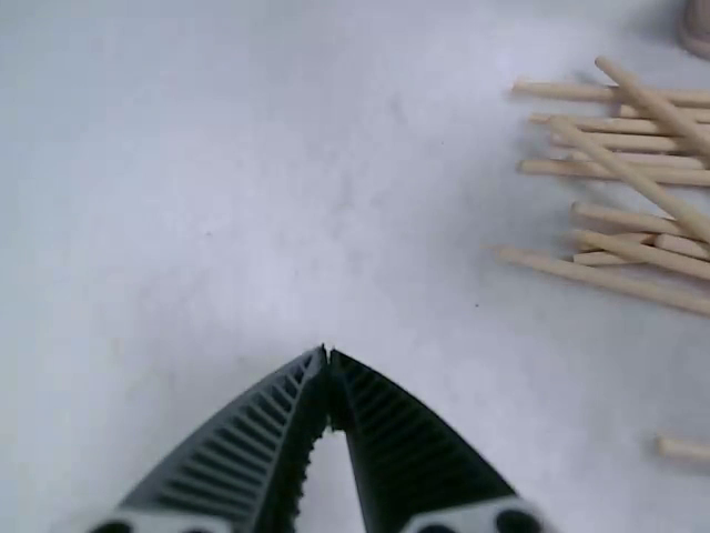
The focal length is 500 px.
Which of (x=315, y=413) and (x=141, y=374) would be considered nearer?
(x=315, y=413)

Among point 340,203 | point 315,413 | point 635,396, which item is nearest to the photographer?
point 315,413

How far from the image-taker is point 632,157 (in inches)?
6.88

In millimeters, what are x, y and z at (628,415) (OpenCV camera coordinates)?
(86, 47, 153)

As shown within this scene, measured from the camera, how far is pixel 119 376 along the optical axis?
0.20 meters

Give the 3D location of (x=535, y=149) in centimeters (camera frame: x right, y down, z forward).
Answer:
(7.0, -4.0, 18.4)

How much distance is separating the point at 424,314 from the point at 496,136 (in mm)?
73

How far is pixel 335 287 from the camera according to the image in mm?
186

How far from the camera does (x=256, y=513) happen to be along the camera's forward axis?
0.08m

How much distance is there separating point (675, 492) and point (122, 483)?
18.0cm

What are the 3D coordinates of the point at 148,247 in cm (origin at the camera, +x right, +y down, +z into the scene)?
(-8.1, -0.6, 21.0)

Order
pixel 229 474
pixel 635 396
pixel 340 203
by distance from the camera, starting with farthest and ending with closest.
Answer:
pixel 340 203 → pixel 635 396 → pixel 229 474

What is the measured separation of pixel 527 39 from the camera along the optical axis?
19.8 centimetres

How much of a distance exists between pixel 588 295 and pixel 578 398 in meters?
0.03

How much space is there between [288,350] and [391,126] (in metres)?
0.10

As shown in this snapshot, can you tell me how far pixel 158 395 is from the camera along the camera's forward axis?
0.19 meters

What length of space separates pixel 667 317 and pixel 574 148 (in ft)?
0.21

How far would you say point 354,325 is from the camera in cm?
18.0

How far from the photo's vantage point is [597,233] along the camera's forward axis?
0.553 feet

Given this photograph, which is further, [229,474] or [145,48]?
[145,48]

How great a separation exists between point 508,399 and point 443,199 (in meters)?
0.07

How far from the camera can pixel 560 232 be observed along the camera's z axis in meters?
0.17
